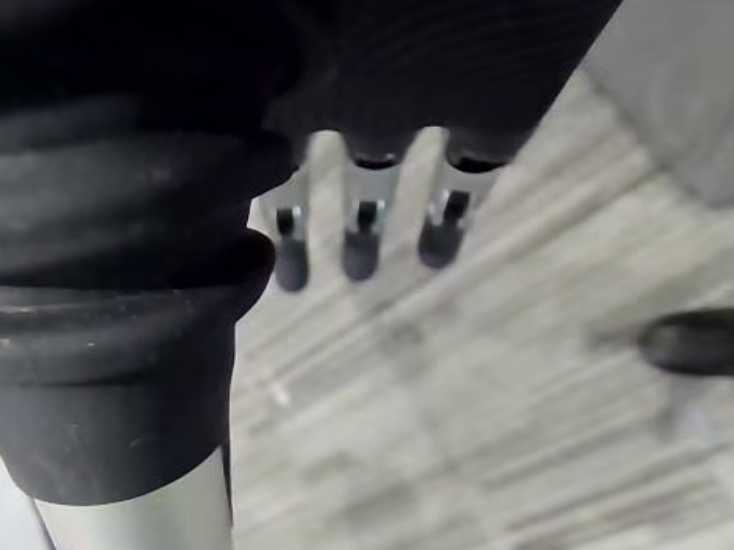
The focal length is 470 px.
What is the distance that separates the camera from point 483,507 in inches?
20.48

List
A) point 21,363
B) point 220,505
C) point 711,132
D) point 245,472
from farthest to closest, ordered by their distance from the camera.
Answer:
point 245,472, point 711,132, point 220,505, point 21,363

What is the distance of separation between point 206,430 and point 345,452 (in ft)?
1.885

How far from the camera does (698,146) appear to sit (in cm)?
48.5

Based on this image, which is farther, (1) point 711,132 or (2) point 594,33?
(1) point 711,132

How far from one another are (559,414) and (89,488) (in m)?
0.528

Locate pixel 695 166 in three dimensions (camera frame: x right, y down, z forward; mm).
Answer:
(311, -101, 493)

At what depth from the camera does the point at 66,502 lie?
0.055 m

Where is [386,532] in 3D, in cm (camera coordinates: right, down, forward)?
(2.5, 31.9, 55.8)

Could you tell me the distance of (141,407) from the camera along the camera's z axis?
0.174 ft

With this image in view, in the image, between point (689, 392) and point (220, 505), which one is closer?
point (220, 505)

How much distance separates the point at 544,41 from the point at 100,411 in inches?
2.90

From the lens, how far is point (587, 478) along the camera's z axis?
0.489 m

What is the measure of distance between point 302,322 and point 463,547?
1.124ft

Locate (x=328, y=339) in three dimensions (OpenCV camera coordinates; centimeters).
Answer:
(-5.2, 8.7, 62.6)

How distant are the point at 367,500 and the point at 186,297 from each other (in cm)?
59.5

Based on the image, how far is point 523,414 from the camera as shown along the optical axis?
1.708 feet

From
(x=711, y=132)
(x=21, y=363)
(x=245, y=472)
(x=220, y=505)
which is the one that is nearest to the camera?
(x=21, y=363)

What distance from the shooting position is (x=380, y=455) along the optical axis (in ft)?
1.887

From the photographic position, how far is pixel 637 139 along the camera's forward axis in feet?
1.717

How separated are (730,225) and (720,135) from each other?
0.281 ft

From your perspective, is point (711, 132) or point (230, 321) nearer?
point (230, 321)

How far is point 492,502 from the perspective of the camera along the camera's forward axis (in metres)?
0.517
